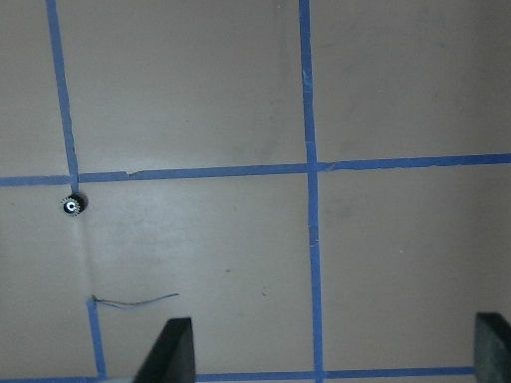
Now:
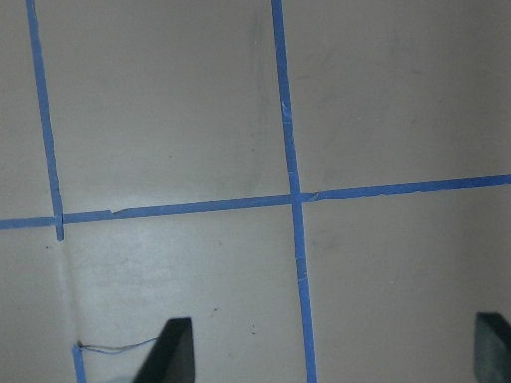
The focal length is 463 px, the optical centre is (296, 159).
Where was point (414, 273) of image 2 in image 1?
[424, 244]
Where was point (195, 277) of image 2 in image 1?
[209, 239]
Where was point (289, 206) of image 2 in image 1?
[304, 175]
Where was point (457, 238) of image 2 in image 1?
[469, 212]
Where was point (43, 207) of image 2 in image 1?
[58, 166]
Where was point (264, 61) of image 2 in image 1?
[286, 26]
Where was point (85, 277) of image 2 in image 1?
[100, 235]
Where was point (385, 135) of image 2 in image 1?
[406, 108]
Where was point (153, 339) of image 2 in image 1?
[167, 297]
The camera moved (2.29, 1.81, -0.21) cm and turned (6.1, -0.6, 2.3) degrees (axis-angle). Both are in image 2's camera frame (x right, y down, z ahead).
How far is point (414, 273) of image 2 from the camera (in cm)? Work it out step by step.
In image 1: (424, 244)
Lens distortion: small
Corrected for the turn = (424, 244) rotated by (-6.1, 0.6, -2.3) degrees = (437, 291)
Shift in x = 437 - 414 = 23 px
Pixels from centre = 437 - 296 = 141 px
Depth = (focal length * move right - pixels from centre * move ahead) / shift = (463 * 2.29 - 141 * (-0.21)) / 23 = (1060.27 - (-29.61)) / 23 = 1089.88 / 23 = 47.4 cm
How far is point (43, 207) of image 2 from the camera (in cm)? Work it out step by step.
In image 1: (58, 166)
Lens distortion: small
Corrected for the turn = (58, 166) rotated by (-6.1, 0.6, -2.3) degrees = (64, 225)
Shift in x = 64 - 43 = 21 px
Pixels from centre = 64 - 296 = -232 px
Depth = (focal length * move right - pixels from centre * move ahead) / shift = (463 * 2.29 - (-232) * (-0.21)) / 21 = (1060.27 - 48.72) / 21 = 1011.55 / 21 = 48.2 cm
